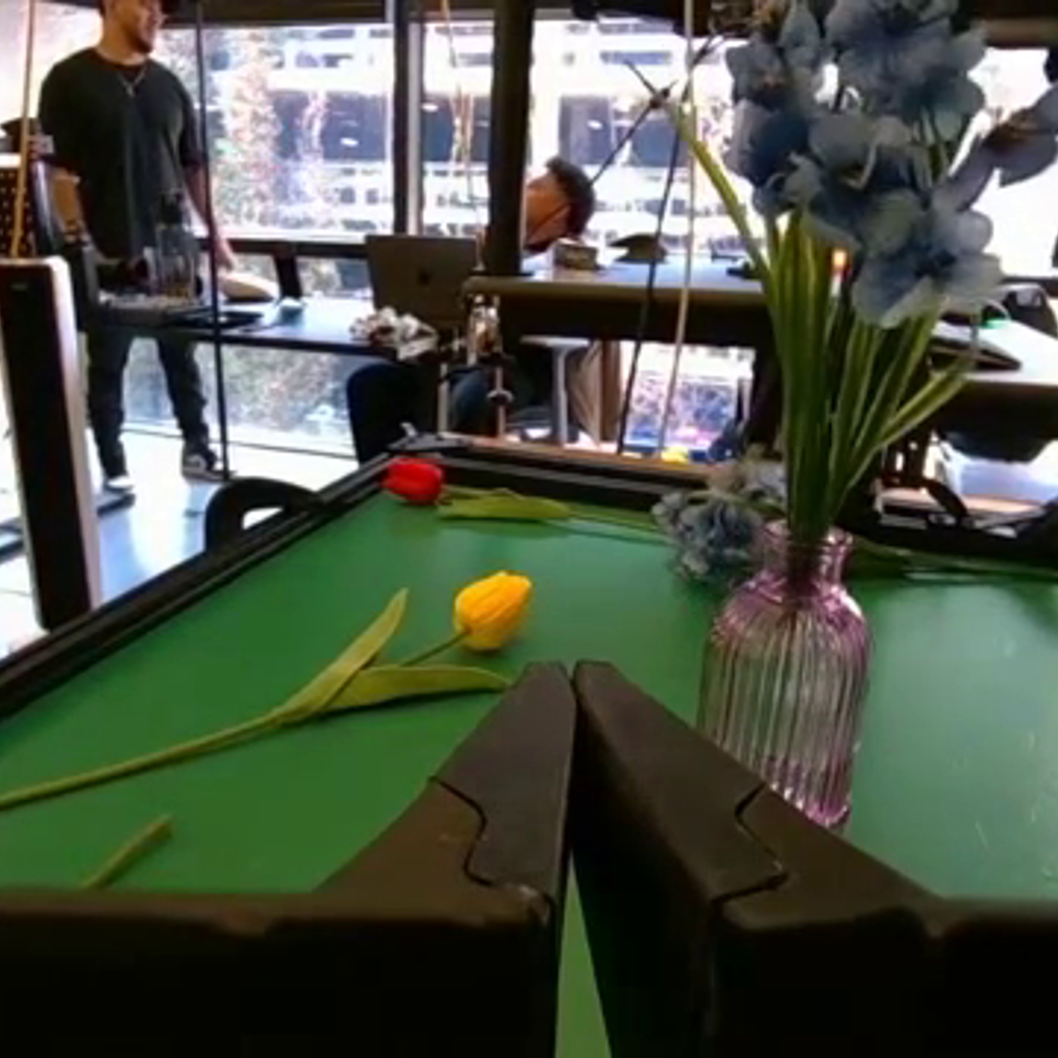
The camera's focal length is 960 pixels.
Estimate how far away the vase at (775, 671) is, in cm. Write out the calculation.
Physical size ≈ 5.7 cm
Opposite edges: (707, 663), (864, 683)
Size in pixels = √((864 - 707)² + (683 - 663)²) = 158 px
Depth = focal length × physical size / size in pixels = 960 × 5.7 / 158 = 34.6 cm
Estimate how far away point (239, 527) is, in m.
0.684
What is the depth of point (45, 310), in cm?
200.1
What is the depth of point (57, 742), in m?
0.423
